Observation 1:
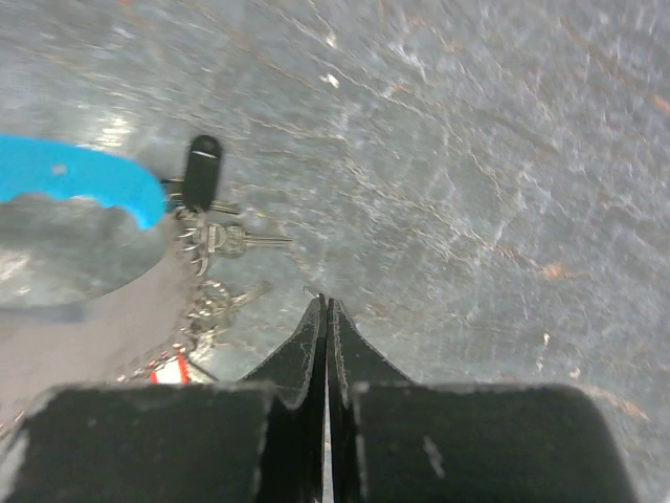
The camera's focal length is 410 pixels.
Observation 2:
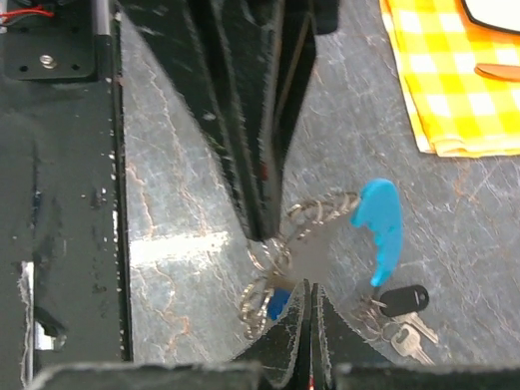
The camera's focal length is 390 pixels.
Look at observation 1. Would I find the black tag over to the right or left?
Left.

